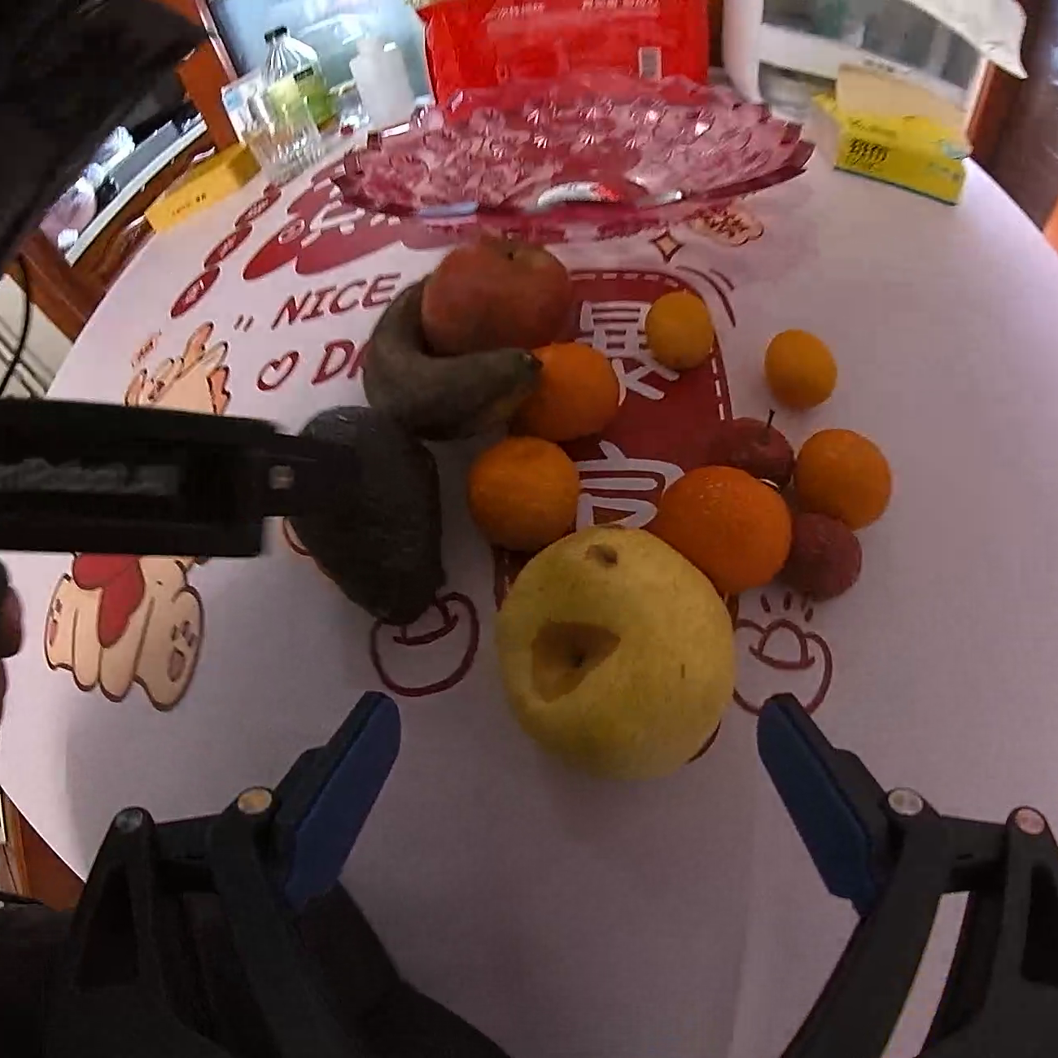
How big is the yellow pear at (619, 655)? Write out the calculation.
True size: about 6.7 cm
Edge pixels: (515, 581), (716, 725)
Apparent size = sqrt((716 - 515)^2 + (725 - 581)^2) = 247 px
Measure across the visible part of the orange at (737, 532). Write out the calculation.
True size: about 4.4 cm
Edge pixels: (678, 479), (780, 570)
Apparent size = sqrt((780 - 678)^2 + (570 - 479)^2) = 137 px
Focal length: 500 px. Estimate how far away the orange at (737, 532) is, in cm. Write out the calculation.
Distance from the camera = focal length * true size / apparent size = 500 * 4.4 / 137 = 16.1 cm
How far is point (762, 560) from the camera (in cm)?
14.6
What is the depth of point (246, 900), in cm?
4.5
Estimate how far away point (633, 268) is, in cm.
24.0
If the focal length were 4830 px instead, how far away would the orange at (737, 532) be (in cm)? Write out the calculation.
Distance from the camera = focal length * true size / apparent size = 4830 * 4.4 / 137 = 155.1 cm
